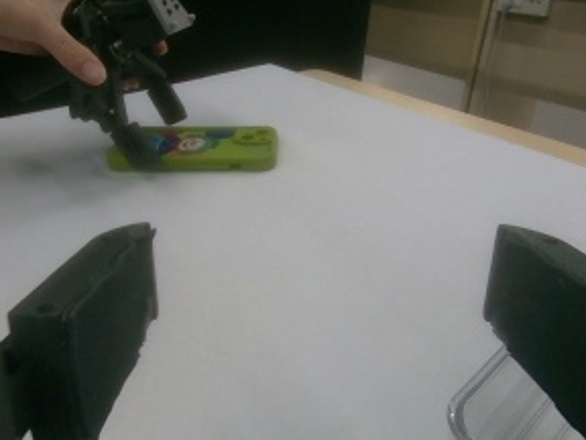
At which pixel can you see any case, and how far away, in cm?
[202, 145], 39.8 centimetres
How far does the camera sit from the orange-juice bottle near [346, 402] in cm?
not visible
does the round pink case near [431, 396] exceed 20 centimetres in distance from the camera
not in this picture
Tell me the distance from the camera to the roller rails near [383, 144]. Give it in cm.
not found
